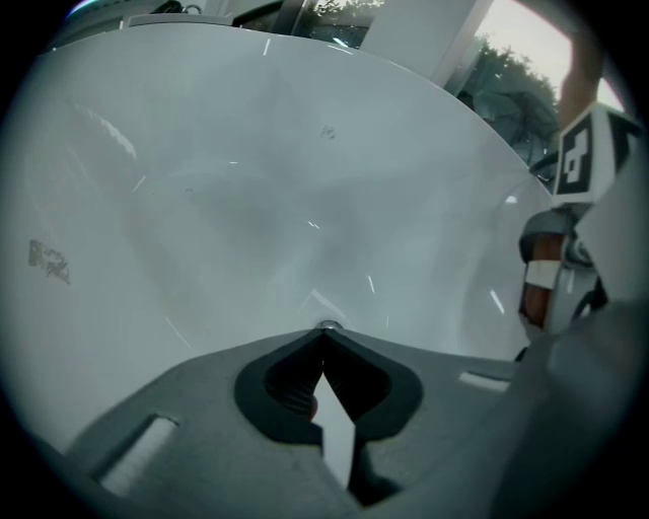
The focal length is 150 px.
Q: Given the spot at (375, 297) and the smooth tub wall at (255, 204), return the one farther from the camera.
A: the smooth tub wall at (255, 204)
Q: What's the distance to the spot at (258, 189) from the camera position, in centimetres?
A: 36.2 cm
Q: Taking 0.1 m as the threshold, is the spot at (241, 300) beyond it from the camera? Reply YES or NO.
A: YES
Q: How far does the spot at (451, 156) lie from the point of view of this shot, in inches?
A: 9.5 in
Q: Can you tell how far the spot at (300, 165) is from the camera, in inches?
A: 13.6 in
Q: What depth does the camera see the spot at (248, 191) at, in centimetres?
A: 36.2 cm
